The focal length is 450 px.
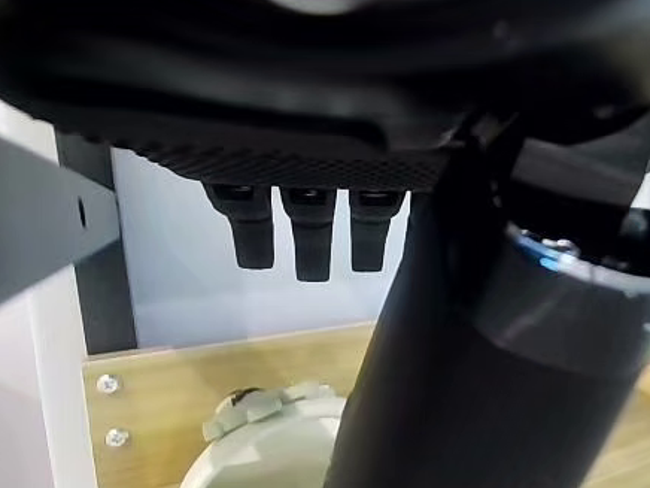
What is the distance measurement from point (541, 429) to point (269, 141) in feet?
0.172

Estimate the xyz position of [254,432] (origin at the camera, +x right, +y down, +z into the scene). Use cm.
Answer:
(-3.0, 7.9, 18.7)

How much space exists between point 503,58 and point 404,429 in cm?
5.0

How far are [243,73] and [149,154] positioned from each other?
0.028 m

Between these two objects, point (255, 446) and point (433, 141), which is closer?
point (433, 141)

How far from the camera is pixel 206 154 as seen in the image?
69 mm

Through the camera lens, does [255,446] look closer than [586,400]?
No

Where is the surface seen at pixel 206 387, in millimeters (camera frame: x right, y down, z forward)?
(-63, 77, 244)

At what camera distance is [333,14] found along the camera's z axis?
46mm

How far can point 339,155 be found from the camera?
66 mm

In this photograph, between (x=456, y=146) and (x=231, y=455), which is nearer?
(x=456, y=146)

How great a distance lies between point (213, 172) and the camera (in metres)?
0.078

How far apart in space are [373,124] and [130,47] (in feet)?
0.087

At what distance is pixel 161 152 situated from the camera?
0.069 meters

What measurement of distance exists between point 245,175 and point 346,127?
0.028 m

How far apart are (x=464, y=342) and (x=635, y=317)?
0.020 meters

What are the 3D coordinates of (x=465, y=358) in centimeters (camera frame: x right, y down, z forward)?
(1.8, 1.5, 5.6)

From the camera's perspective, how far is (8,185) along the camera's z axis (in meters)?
0.071

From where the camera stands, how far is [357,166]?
6.9cm

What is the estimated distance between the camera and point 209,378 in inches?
9.60

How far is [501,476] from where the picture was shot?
6.0 centimetres
